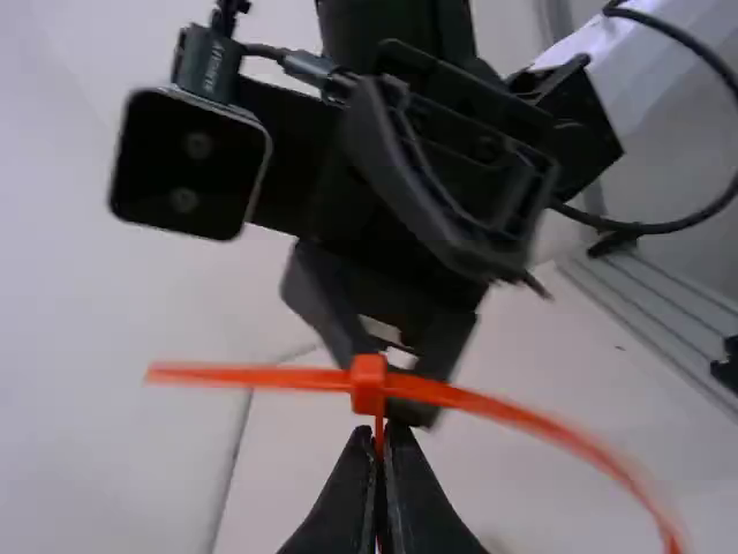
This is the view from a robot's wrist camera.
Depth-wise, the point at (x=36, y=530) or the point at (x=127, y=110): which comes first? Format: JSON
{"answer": "point at (x=127, y=110)"}
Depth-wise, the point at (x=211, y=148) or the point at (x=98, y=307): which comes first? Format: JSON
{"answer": "point at (x=211, y=148)"}
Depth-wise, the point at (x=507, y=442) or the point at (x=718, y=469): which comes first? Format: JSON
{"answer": "point at (x=718, y=469)"}
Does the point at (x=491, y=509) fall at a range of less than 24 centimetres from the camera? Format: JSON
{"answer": false}
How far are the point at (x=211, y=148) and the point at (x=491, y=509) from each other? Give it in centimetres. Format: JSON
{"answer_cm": 52.0}
